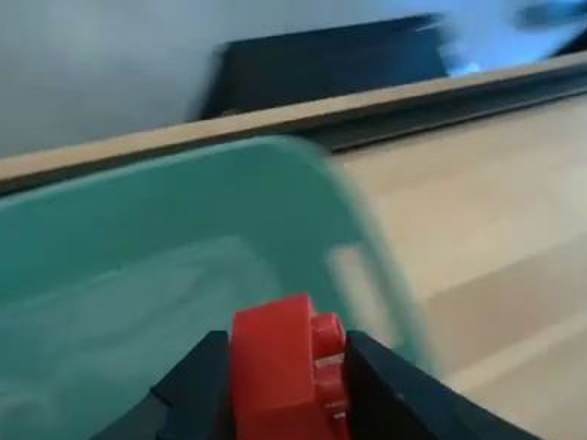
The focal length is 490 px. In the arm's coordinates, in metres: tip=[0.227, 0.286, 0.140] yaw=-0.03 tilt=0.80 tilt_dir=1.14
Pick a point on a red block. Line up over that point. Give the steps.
Red block: pixel (290, 397)
Spot straight below the gripper: (284, 360)
Offset right in the picture ~ -0.008 m
Offset up in the picture ~ -0.011 m
Picture right, in the arm's axes = (cos(yaw), sin(yaw)) = (cos(-0.03), sin(-0.03)) = (1.000, -0.030)
Picture up, in the arm's axes = (-sin(yaw), cos(yaw)) = (0.030, 1.000)
Move = offset right * picture right + offset up * picture up = -0.008 * (1.000, -0.030) + (-0.011) * (0.030, 1.000) = (-0.008, -0.011) m
New position = tip + move = (0.227, 0.286) + (-0.008, -0.011) = (0.219, 0.275) m
Distance to move = sqrt((-0.008)**2 + (-0.011)**2) = 0.014 m
Lined up before the move (within 0.02 m)? 0.014 < 0.02, so yes
